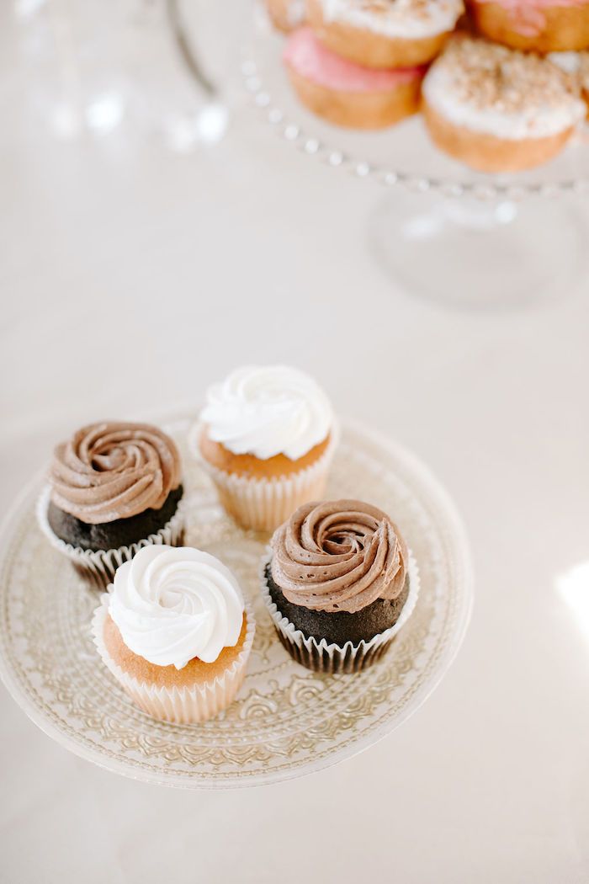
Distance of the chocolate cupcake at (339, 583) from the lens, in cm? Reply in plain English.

I'd say 61.0cm.

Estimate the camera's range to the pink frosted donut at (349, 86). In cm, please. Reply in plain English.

Close to 77.3cm.

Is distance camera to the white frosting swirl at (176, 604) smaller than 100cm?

yep

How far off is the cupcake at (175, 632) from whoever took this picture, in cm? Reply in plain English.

About 60.3cm.

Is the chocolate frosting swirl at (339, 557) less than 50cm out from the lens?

nope

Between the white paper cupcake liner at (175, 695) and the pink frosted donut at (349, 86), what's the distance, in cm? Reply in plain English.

approx 35.3cm

